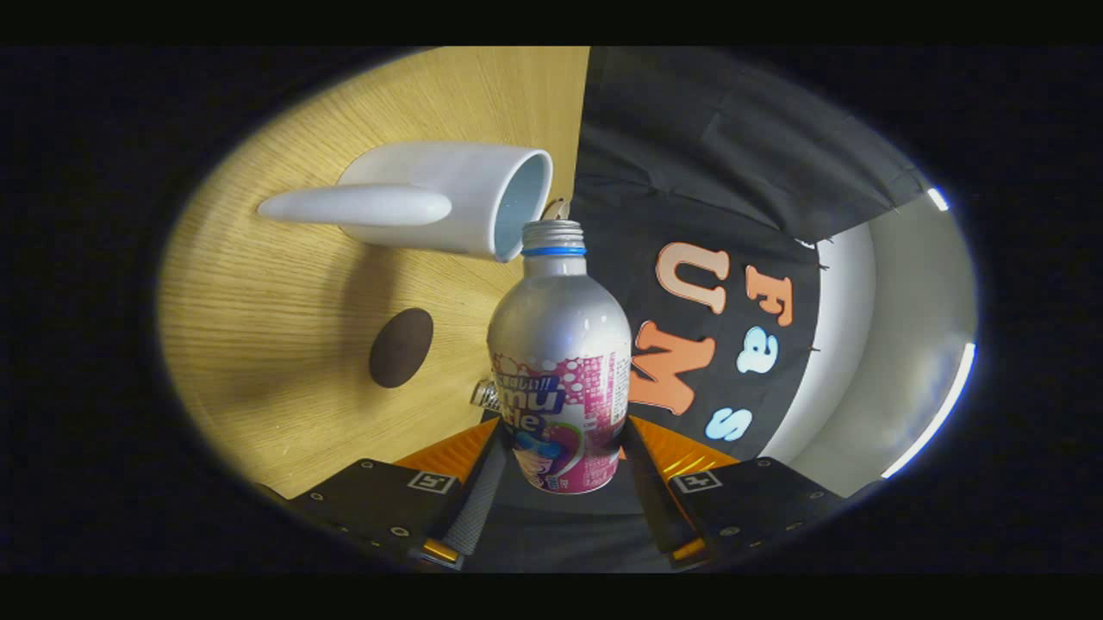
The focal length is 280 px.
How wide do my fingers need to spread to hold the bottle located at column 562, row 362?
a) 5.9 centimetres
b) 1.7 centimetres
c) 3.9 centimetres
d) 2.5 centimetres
a
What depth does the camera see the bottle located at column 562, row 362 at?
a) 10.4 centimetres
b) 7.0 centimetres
a
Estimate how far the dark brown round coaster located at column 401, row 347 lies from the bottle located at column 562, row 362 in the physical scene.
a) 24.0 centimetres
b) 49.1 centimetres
a
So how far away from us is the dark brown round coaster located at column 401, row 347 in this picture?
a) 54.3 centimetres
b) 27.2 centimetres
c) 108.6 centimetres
b
